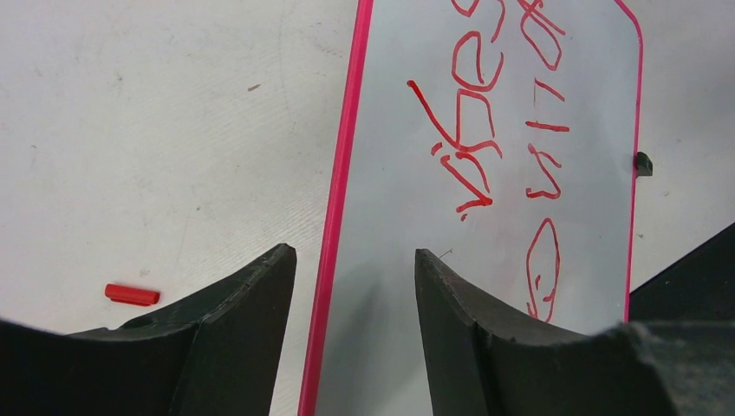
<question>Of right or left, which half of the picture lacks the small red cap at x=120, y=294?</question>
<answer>right</answer>
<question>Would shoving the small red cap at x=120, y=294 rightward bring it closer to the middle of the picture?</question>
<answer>yes</answer>
